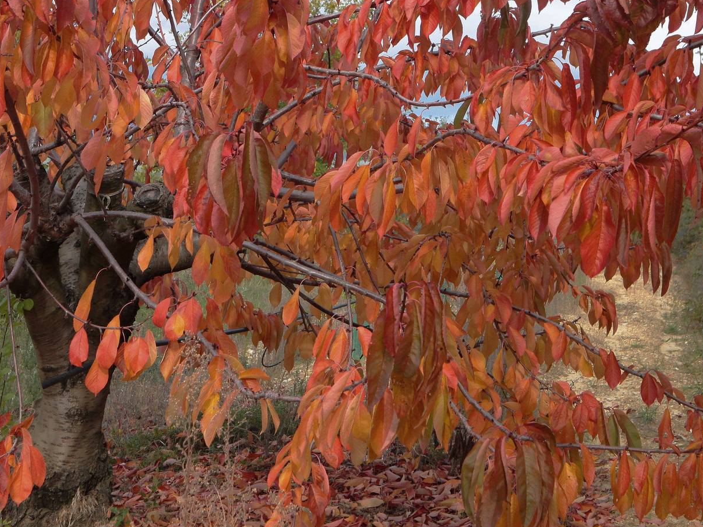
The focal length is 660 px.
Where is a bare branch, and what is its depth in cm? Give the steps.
Position in the image: (113, 261)
Opposite edges: (76, 214), (152, 308)
Span in pixels = √((152 - 76)² + (308 - 214)²) = 121 px
Physical span ≈ 30.1 cm
Depth = focal length · physical span / span in pixels = 660 · 30.1 / 121 = 164.2 cm
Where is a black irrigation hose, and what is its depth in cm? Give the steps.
Position in the image: (159, 341)
Opposite edges: (41, 384), (345, 305)
Span in pixels = √((345 - 41)² + (384 - 305)²) = 314 px
Physical span ≈ 100.3 cm
Depth = focal length · physical span / span in pixels = 660 · 100.3 / 314 = 210.8 cm
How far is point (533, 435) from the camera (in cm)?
107.0
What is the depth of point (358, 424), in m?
1.080
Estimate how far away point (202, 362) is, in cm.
144.0
